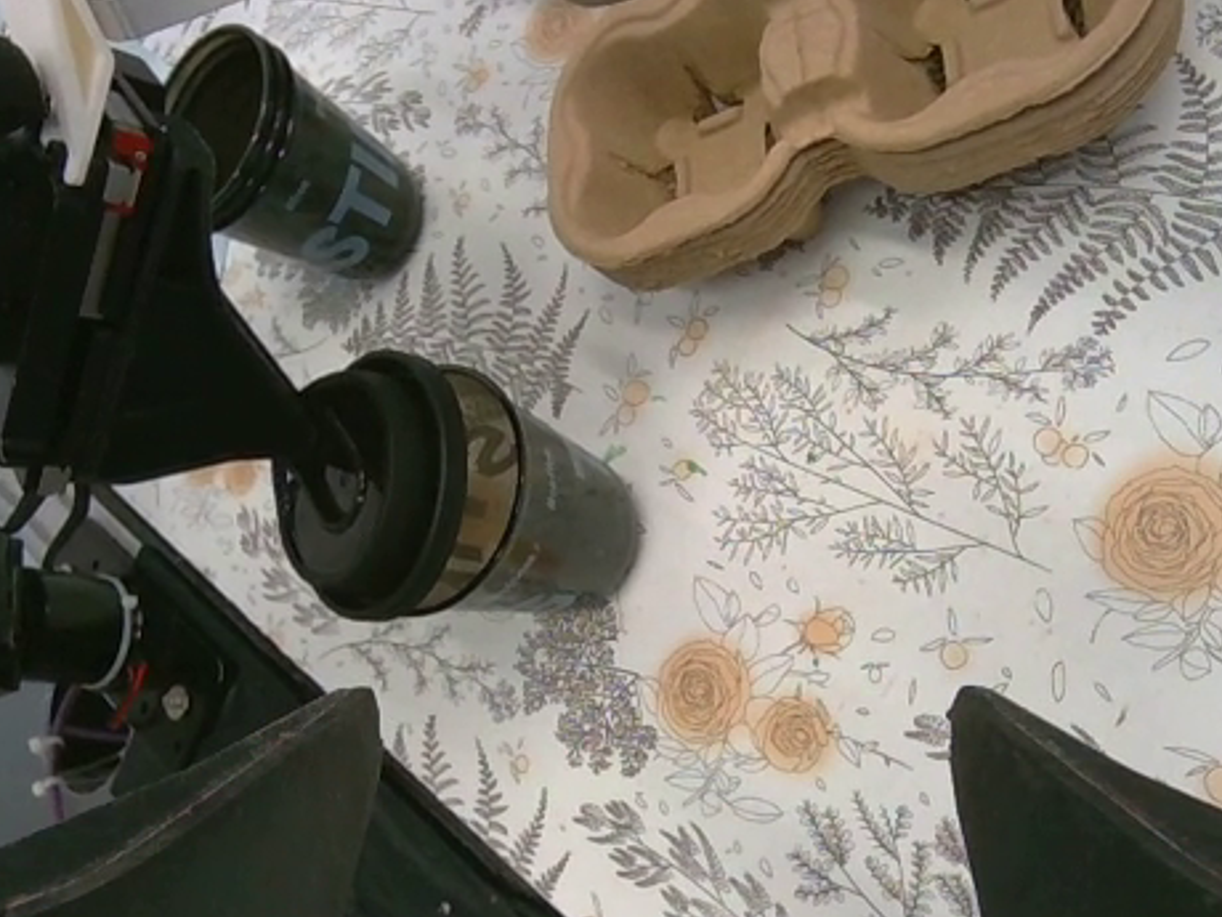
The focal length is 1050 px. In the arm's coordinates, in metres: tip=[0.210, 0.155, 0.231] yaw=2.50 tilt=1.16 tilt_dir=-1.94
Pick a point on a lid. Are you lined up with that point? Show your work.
Lid: pixel (370, 567)
Spot straight below the gripper: (1031, 764)
Gap right in the picture ≈ -0.166 m
Gap up in the picture ≈ 0.059 m
Picture right, in the arm's axes = (cos(yaw), sin(yaw)) = (cos(2.50), sin(2.50)) = (-0.801, 0.598)
Picture up, in the arm's axes = (-sin(yaw), cos(yaw)) = (-0.598, -0.801)
Move = gap right · picture right + gap up · picture up = -0.166 · (-0.801, 0.598) + 0.059 · (-0.598, -0.801) = (0.098, -0.147) m
Target = tip + move = (0.210, 0.155) + (0.098, -0.147) = (0.308, 0.008) m
Length of the move = √(0.098² + (-0.147)²) = 0.177 m
Lined up (within 0.02 m)? 0.177 ≥ 0.02, so no
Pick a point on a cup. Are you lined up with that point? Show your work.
Cup: pixel (312, 190)
Spot straight below the gripper: (1031, 764)
Gap right in the picture ≈ -0.274 m
Gap up in the picture ≈ 0.253 m
Picture right, in the arm's axes = (cos(yaw), sin(yaw)) = (cos(2.50), sin(2.50)) = (-0.801, 0.598)
Picture up, in the arm's axes = (-sin(yaw), cos(yaw)) = (-0.598, -0.801)
Move = gap right · picture right + gap up · picture up = -0.274 · (-0.801, 0.598) + 0.253 · (-0.598, -0.801) = (0.068, -0.367) m
Target = tip + move = (0.210, 0.155) + (0.068, -0.367) = (0.278, -0.212) m
Length of the move = √(0.068² + (-0.367)²) = 0.373 m
Lined up (within 0.02 m)? 0.373 ≥ 0.02, so no
